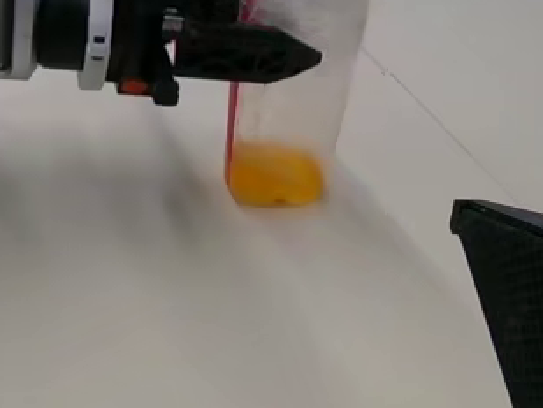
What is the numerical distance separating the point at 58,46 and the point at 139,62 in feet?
0.13

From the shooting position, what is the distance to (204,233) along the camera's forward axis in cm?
37.1

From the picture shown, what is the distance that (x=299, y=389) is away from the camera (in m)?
0.31

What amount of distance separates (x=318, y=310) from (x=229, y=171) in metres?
0.10

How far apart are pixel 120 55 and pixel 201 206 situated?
0.10 metres

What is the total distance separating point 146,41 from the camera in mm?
329

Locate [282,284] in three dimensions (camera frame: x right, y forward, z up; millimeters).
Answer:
(4, 355, -40)

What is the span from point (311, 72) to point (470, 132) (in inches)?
7.55

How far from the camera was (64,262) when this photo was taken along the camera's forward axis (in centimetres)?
32.9

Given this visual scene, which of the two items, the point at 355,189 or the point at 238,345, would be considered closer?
the point at 238,345

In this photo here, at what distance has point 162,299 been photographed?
1.073 feet

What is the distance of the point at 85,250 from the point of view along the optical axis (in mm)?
339

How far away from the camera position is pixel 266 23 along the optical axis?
348 mm

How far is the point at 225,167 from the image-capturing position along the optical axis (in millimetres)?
413

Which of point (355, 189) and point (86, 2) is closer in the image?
point (86, 2)

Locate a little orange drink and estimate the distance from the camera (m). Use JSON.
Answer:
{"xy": [276, 174], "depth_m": 0.397}

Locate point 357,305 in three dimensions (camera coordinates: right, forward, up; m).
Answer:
(0.040, 0.355, -0.049)
